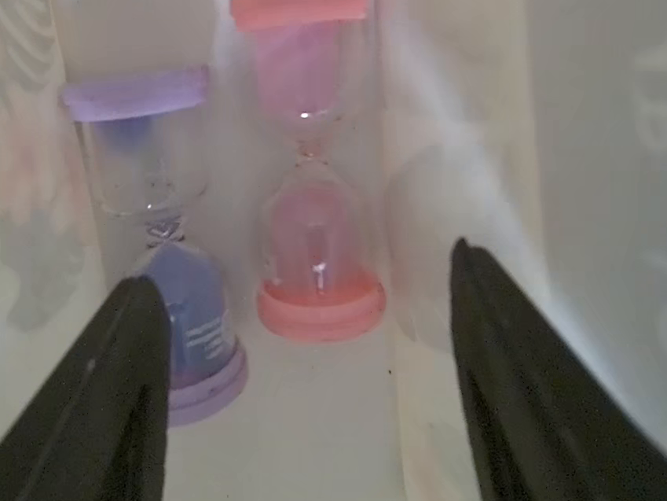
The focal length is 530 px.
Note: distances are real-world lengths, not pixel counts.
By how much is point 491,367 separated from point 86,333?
5.9 cm

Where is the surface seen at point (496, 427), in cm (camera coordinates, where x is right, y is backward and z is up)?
(2.3, -8.6, -2.3)

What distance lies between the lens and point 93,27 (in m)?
0.132

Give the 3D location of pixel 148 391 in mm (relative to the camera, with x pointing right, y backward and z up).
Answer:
(-31, -89, -21)

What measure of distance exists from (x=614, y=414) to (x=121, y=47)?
132mm

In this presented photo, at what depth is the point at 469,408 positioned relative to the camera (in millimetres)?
93

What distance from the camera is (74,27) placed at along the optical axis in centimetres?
13.1

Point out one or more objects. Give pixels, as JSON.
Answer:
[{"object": "purple hourglass", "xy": [148, 149]}]

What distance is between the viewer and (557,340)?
0.080 metres

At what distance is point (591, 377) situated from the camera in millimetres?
78

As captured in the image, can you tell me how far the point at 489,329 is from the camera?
84mm

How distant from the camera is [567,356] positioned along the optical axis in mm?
78

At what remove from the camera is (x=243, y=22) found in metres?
0.122
